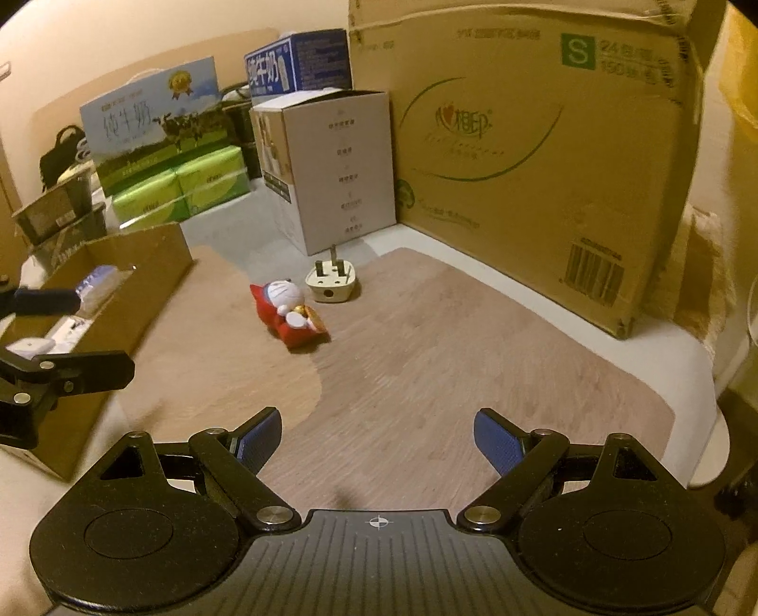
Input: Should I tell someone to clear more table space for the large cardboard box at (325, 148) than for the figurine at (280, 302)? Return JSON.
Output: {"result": "yes"}
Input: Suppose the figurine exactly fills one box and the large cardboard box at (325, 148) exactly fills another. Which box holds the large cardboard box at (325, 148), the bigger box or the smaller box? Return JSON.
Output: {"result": "the bigger box"}
